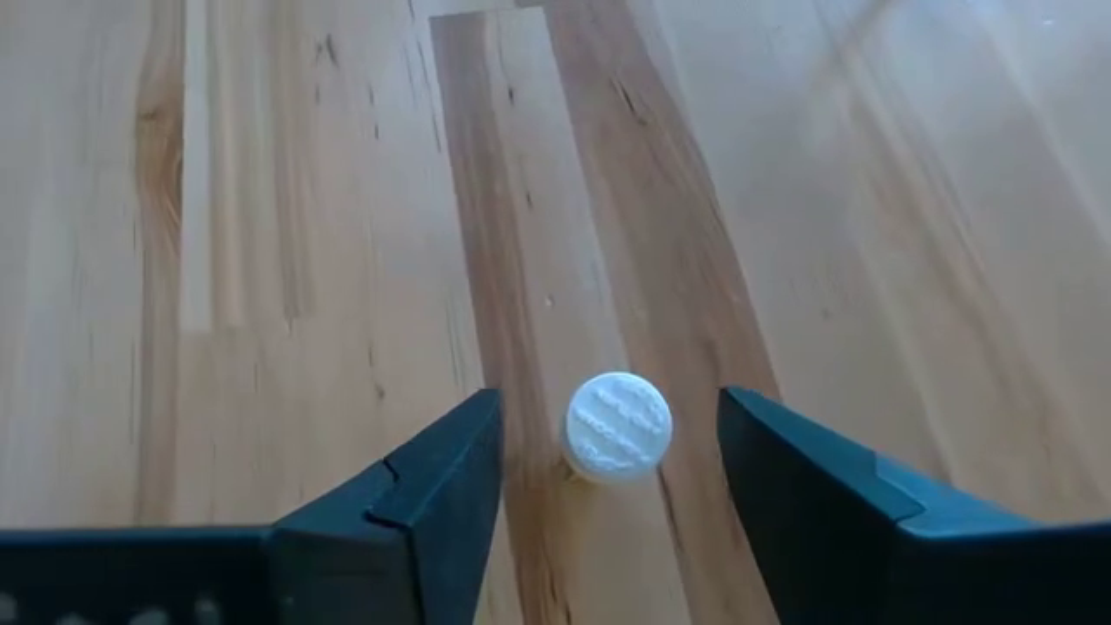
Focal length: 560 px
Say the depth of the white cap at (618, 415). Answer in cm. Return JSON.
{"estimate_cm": 9.6}
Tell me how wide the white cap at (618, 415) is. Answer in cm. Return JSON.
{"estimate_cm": 1.8}
